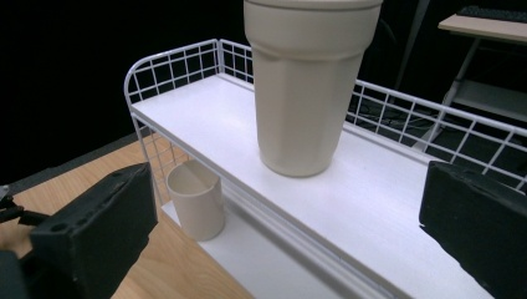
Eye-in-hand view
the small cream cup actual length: 12 cm
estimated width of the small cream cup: 6 cm
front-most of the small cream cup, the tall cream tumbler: the tall cream tumbler
